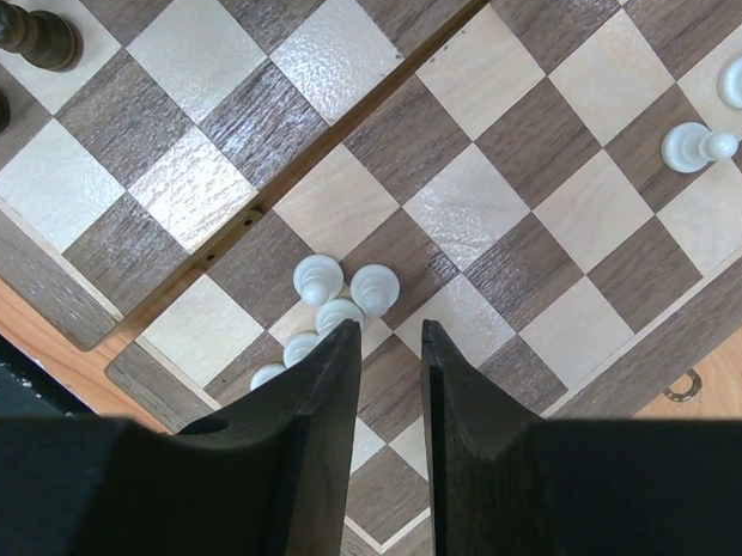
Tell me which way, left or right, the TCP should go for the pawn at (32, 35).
For the pawn at (32, 35), it's left.
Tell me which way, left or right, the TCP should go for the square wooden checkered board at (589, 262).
For the square wooden checkered board at (589, 262), it's right.
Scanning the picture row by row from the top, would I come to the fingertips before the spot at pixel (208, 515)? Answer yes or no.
Yes.
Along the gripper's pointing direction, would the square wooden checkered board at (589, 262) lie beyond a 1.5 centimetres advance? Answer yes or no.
yes
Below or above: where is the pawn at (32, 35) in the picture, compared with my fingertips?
In the picture, the pawn at (32, 35) is above the fingertips.
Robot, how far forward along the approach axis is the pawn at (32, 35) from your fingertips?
About 0.050 metres.
